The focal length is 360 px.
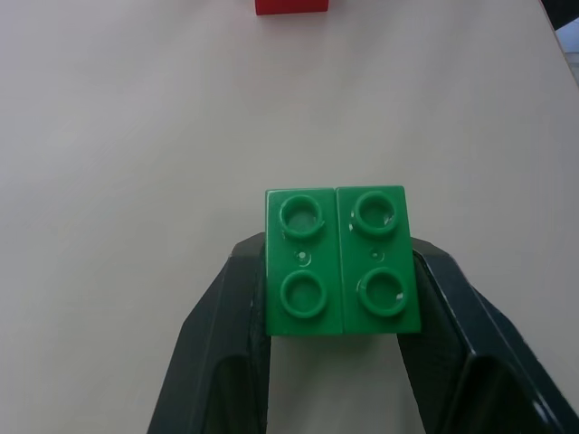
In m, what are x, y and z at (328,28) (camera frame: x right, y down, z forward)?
(0.016, -0.079, 0.147)

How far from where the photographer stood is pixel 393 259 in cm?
7.8

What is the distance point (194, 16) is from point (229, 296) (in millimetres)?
138

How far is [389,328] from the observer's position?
0.073 meters

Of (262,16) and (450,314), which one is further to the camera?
(262,16)

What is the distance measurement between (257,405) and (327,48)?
13.1 cm

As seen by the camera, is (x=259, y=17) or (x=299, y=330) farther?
(x=259, y=17)

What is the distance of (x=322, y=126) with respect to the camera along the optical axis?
5.05 inches

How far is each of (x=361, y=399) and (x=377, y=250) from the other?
0.036 meters

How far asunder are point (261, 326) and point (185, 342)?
16mm

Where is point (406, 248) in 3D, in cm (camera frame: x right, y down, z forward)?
(2.6, 0.7, 7.8)

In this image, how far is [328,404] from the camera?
3.31 inches

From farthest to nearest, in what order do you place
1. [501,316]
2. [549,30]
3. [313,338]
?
[549,30]
[313,338]
[501,316]

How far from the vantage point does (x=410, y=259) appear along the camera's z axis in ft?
0.255

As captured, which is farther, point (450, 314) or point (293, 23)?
point (293, 23)

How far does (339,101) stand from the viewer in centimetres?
13.2

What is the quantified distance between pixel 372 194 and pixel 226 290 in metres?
0.038

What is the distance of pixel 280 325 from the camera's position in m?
0.076

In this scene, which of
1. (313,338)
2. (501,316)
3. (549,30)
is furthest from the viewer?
(549,30)

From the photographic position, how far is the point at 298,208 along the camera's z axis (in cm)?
8.3

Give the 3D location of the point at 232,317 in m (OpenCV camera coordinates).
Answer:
(-0.010, 0.018, 0.064)

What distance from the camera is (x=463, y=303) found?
6.6 centimetres

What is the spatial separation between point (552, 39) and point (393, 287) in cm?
13.1
